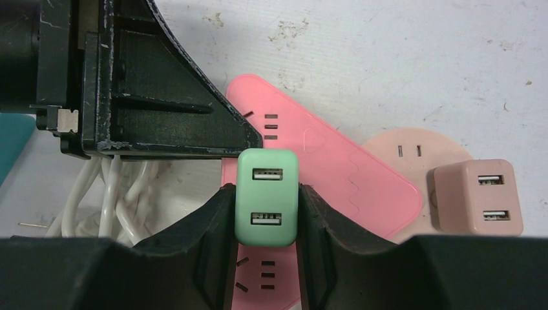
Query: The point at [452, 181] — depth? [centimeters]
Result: I'd say 16.5 centimeters.
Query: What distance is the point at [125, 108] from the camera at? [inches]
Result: 5.1 inches, roughly.
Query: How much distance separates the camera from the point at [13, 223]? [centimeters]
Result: It's 23.0 centimeters away.
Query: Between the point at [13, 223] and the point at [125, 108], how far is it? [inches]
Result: Best guess: 7.6 inches.
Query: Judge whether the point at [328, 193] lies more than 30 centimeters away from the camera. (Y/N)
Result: N.
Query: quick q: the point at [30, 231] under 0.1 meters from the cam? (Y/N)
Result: N.
